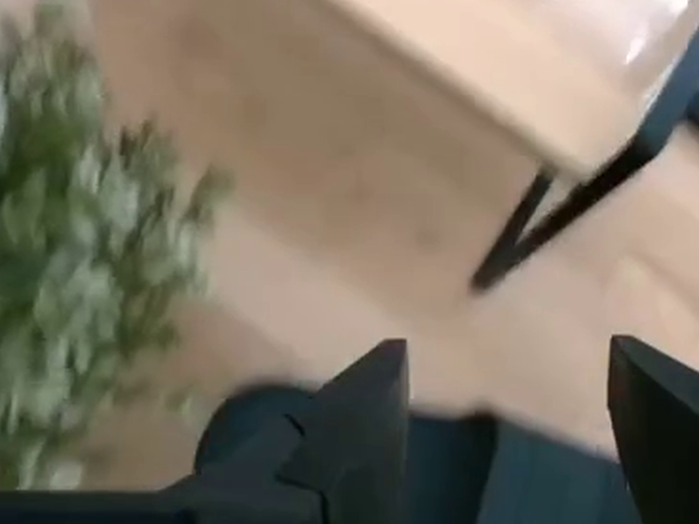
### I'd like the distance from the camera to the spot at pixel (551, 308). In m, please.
about 0.371 m

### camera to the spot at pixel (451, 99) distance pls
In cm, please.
about 24.3 cm

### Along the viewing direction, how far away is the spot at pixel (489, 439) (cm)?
about 29.2 cm

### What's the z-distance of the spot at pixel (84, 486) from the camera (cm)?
about 31.1 cm

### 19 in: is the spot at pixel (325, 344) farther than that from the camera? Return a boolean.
false

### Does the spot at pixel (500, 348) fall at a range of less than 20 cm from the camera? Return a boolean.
false

